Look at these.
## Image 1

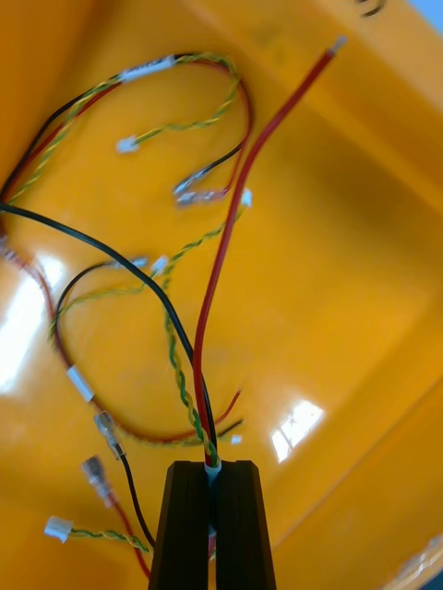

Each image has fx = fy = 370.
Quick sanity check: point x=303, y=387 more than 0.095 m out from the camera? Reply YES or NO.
YES
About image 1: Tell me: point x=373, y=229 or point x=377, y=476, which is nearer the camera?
point x=373, y=229
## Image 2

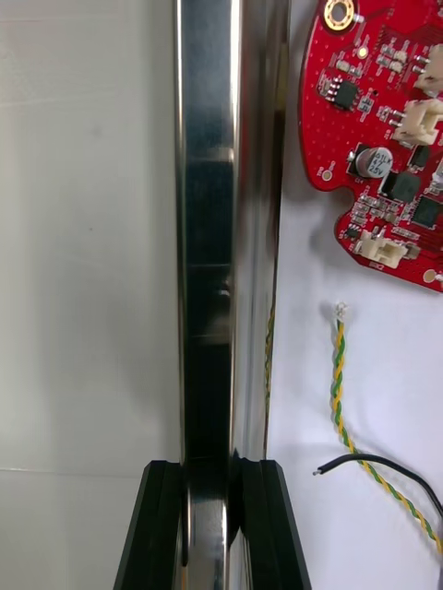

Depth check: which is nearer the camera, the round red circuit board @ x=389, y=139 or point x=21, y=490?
round red circuit board @ x=389, y=139
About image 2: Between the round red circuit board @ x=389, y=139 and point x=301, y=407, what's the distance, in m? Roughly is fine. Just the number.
0.08
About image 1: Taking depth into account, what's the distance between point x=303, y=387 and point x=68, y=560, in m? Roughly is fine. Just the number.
0.19
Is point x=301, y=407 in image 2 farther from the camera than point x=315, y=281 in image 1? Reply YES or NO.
NO
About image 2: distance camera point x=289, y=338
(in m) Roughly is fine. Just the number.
0.11
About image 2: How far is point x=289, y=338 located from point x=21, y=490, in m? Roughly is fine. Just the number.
0.11
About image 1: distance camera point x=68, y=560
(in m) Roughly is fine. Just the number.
0.24
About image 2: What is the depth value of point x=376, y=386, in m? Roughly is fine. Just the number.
0.11
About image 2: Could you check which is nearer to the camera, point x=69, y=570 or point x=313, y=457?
point x=313, y=457
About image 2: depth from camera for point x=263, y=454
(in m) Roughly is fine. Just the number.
0.12
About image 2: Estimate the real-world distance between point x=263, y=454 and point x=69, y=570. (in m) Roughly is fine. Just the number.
0.09
